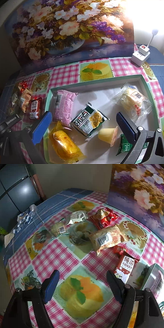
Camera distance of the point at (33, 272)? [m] about 0.204 m
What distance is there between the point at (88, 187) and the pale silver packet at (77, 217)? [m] about 0.353 m
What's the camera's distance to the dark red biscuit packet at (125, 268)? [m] about 0.147 m
